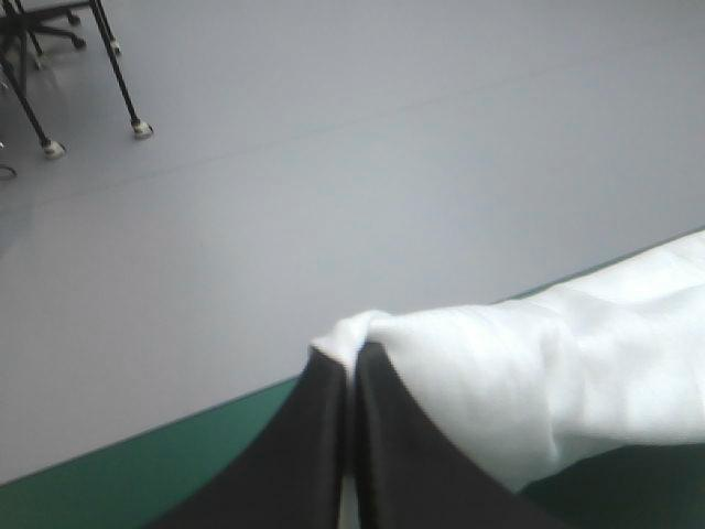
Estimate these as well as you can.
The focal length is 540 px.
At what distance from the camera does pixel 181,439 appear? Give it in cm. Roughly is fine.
48 centimetres
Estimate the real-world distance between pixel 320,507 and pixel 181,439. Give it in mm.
467 millimetres
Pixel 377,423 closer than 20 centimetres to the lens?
yes
